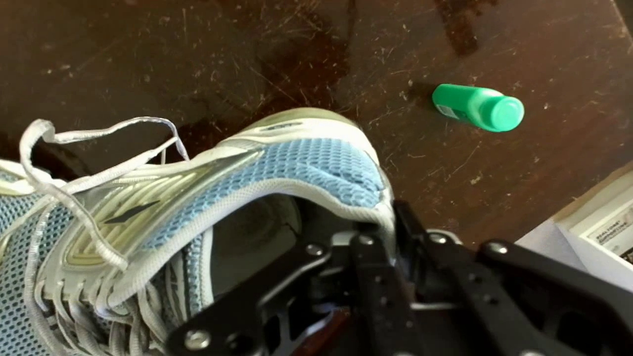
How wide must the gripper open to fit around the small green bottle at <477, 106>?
The span of the small green bottle at <477, 106> from edge to edge is 2.8 cm.
